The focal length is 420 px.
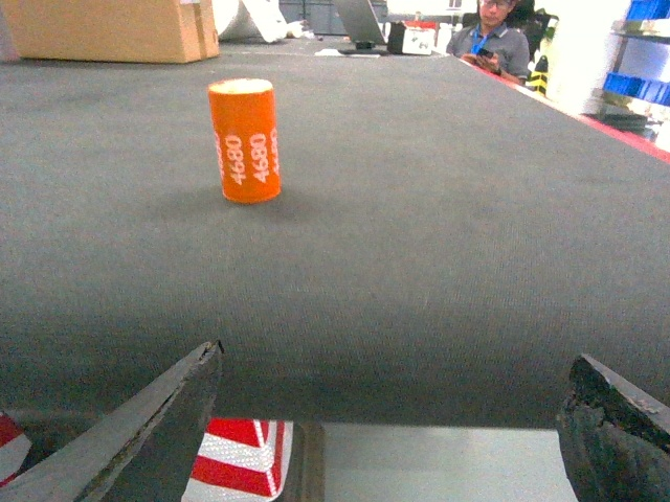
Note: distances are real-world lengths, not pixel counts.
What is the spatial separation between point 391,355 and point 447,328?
32 millimetres

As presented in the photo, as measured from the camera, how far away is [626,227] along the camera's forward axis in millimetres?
294

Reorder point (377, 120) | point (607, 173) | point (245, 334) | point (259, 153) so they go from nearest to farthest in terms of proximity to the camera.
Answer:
point (245, 334)
point (259, 153)
point (607, 173)
point (377, 120)

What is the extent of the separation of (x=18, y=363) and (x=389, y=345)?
0.190 meters

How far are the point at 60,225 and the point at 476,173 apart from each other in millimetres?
336

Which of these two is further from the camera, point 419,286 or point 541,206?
point 541,206

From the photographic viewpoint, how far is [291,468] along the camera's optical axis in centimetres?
89.4

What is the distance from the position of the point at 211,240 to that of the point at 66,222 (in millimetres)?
108

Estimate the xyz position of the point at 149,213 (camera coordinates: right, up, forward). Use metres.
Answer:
(-0.138, 0.033, 0.299)

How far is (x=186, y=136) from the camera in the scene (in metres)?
0.478

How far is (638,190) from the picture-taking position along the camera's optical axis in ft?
1.167

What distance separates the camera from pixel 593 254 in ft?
0.855

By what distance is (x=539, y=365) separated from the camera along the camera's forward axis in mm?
217

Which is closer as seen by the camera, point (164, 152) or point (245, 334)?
point (245, 334)

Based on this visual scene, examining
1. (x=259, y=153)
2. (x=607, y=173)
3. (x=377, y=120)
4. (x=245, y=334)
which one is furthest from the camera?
(x=377, y=120)

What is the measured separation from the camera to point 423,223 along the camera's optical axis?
0.294m

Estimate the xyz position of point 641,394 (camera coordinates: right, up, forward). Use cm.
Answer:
(5.9, -2.7, 8.3)

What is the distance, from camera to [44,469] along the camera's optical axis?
2.60 inches

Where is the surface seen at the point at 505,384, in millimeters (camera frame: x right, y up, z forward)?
(84, -64, 218)

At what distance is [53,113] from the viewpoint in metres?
0.571

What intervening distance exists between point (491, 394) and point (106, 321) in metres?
0.201

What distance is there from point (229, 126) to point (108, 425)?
0.245 m

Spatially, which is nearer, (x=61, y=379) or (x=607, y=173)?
(x=61, y=379)
